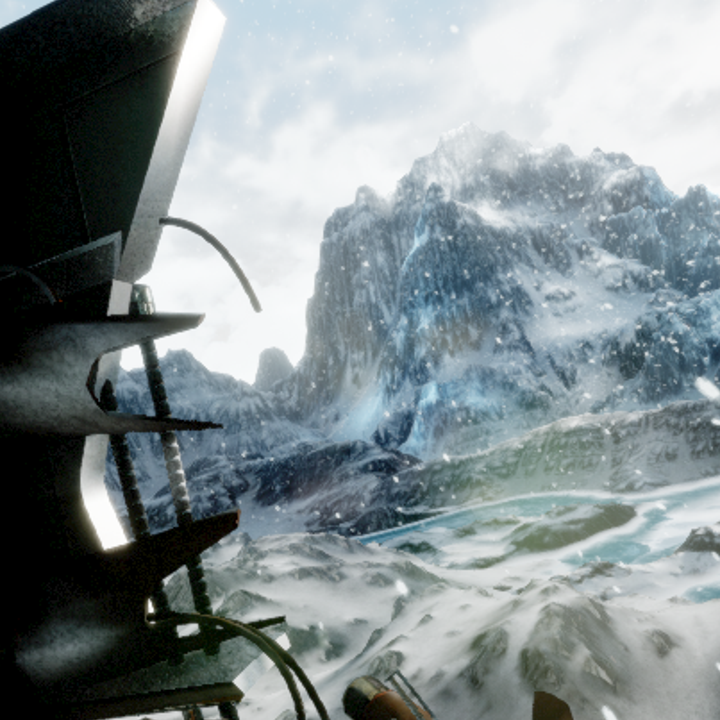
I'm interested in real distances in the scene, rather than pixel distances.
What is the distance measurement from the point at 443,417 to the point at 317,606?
892 inches

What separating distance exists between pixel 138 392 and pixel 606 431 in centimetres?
3127

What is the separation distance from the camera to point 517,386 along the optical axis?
28.1 m

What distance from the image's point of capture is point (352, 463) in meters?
20.3

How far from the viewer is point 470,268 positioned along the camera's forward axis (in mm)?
40233

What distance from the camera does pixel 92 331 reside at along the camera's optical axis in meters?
1.72

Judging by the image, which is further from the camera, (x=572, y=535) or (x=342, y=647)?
(x=572, y=535)

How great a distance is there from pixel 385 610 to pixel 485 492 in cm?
984

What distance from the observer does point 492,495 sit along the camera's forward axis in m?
14.9

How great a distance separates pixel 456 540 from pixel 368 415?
31.9 metres

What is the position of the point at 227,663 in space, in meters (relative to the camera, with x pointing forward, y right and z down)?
(1.52, -0.36, 0.83)

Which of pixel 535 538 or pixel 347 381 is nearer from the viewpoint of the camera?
pixel 535 538

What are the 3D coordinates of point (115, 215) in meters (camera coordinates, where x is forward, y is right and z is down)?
(1.77, -0.71, -0.41)

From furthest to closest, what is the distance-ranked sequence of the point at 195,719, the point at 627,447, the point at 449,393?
the point at 449,393 > the point at 627,447 > the point at 195,719

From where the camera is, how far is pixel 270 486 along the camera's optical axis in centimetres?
2144

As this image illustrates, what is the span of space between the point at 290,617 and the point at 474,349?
32586mm

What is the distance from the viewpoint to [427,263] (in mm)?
41486

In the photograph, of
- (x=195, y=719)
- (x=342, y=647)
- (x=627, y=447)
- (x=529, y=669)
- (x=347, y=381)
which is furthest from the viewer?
(x=347, y=381)

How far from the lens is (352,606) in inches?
243

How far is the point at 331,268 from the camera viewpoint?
54.7 m

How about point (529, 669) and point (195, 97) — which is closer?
point (195, 97)

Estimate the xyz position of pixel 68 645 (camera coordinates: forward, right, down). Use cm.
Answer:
(155, -79, 78)

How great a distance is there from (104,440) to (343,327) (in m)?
50.4
